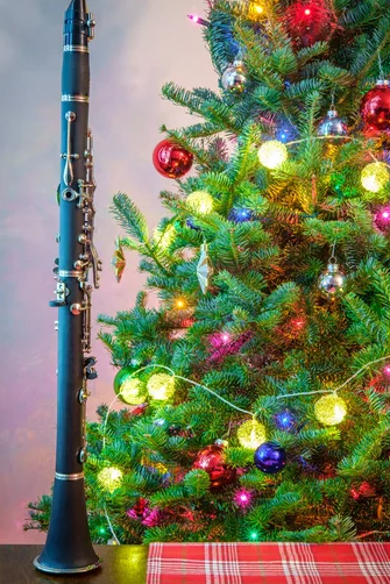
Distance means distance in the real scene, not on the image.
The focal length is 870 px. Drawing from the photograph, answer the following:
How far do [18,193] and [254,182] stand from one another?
92 centimetres

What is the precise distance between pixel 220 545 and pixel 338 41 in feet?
3.34

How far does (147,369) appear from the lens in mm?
1765

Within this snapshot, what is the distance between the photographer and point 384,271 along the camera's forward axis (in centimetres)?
154

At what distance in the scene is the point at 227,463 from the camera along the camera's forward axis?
1.55 meters

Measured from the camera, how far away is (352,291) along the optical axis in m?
1.58

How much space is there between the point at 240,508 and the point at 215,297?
40 cm

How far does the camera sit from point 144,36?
95.4 inches

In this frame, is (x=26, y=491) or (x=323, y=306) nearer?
(x=323, y=306)

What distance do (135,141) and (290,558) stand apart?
1418 mm

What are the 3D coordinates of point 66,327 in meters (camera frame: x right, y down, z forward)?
(-0.20, 0.06, 1.38)

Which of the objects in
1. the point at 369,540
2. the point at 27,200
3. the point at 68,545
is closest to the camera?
the point at 68,545

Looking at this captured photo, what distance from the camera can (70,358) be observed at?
54.1 inches

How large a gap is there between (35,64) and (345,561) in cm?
162

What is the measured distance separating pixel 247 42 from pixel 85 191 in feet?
1.50

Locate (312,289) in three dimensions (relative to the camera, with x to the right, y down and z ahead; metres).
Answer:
(0.22, -0.01, 1.65)

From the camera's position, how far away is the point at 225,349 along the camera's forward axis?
169 centimetres

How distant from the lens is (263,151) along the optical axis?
155 centimetres

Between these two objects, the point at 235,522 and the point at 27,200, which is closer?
the point at 235,522

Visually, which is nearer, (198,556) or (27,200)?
(198,556)

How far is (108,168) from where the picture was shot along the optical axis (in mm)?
2439

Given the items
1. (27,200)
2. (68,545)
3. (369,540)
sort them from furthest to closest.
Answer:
(27,200)
(369,540)
(68,545)

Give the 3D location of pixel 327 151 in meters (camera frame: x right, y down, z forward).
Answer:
(0.25, -0.27, 1.65)
